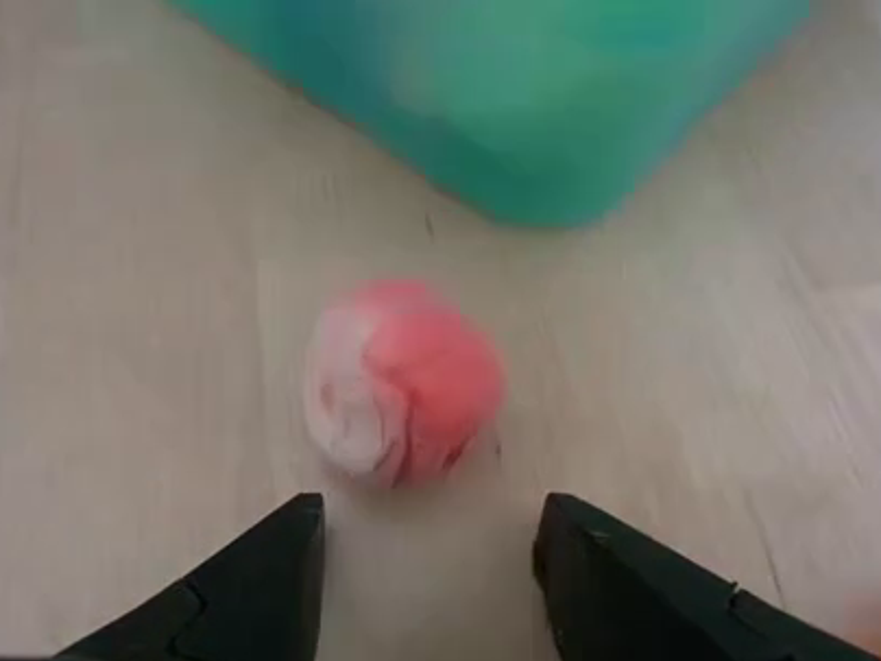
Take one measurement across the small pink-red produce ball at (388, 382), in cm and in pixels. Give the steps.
Real span: about 2.8 cm
Opposite edges: (308, 382), (500, 382)
Span in the image = 500 - 308 = 192 px
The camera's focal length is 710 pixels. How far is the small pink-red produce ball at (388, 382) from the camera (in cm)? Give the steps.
Depth = focal length * real span / span in the image = 710 * 2.8 / 192 = 10.4 cm
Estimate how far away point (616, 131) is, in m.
0.109
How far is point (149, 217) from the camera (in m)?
0.139
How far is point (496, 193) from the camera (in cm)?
12.9
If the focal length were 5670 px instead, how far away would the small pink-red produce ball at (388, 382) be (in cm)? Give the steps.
Depth = focal length * real span / span in the image = 5670 * 2.8 / 192 = 82.7 cm
